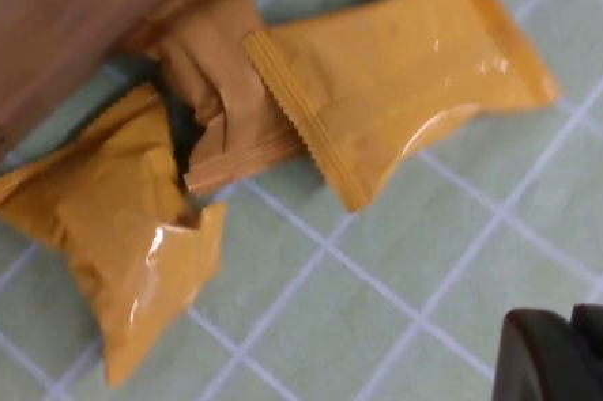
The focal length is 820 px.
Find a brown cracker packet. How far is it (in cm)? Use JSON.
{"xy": [104, 201], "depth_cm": 27.8}
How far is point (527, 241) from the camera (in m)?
0.296
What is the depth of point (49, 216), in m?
0.283
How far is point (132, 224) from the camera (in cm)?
27.5
